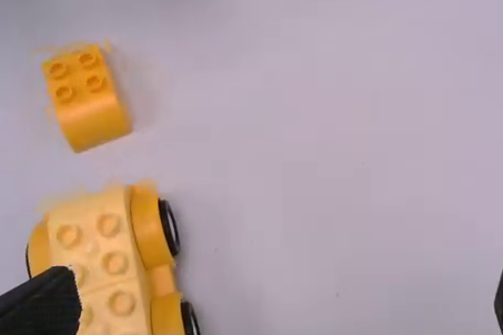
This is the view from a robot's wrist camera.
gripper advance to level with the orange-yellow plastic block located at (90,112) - 13.7 centimetres
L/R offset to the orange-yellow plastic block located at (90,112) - left by 10.2 centimetres
